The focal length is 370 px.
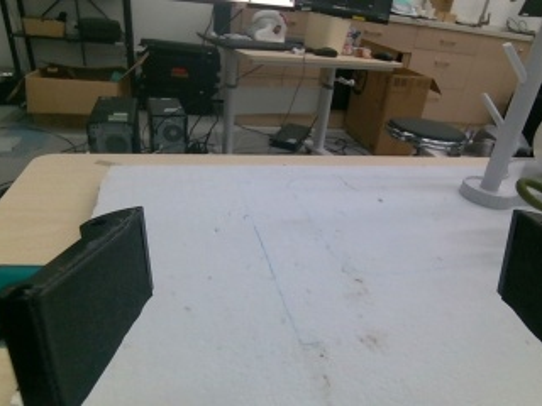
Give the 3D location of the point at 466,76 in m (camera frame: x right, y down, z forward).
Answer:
(1.591, -1.026, 2.891)

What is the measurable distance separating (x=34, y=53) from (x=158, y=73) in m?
0.86

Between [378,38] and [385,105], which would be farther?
[378,38]

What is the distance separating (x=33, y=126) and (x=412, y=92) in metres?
2.32

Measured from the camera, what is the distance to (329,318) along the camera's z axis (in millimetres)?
226

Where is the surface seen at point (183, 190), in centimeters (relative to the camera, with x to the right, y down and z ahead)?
(-8.4, -1.2, 35.8)

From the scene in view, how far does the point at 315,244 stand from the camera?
29.8 cm

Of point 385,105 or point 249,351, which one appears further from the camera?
point 385,105

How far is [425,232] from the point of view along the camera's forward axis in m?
0.33

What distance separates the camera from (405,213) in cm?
36.0

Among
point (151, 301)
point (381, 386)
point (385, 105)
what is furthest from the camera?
point (385, 105)

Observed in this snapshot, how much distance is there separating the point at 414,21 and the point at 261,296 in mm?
2903

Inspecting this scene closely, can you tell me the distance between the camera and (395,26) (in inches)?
101.09

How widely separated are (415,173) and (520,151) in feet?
6.98

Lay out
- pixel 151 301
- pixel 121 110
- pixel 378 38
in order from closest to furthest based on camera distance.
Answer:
1. pixel 151 301
2. pixel 121 110
3. pixel 378 38

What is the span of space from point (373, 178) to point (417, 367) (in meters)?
0.27

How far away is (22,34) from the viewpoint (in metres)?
2.42

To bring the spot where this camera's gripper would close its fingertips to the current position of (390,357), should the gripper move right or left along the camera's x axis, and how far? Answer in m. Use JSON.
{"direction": "right", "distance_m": 0.052}

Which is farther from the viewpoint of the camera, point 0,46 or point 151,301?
point 0,46

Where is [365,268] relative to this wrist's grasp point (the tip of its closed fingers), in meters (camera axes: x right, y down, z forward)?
(0.056, 0.043, 0.163)

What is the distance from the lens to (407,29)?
8.534ft

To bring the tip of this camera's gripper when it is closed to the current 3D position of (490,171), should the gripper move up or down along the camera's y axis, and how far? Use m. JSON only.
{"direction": "up", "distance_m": 0.041}

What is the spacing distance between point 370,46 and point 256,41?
3.626 feet

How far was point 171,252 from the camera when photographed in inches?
10.65

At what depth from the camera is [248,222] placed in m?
0.32

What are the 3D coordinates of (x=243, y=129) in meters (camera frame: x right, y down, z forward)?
(-0.191, -0.514, 2.569)

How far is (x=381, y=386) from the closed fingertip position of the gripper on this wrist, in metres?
0.12
